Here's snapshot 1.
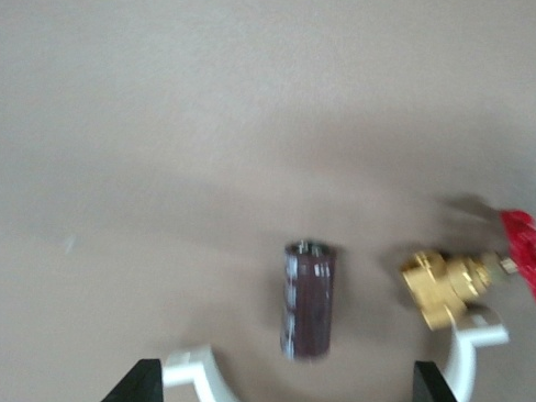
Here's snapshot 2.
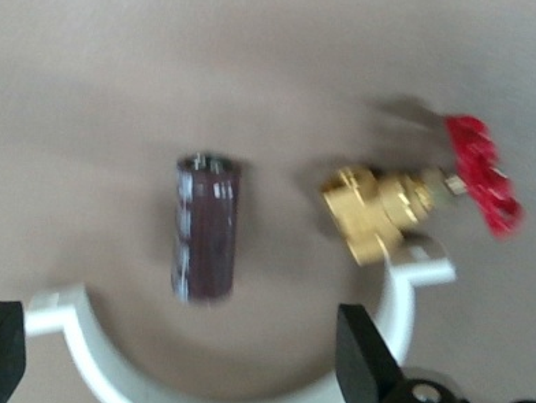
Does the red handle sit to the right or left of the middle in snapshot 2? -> right
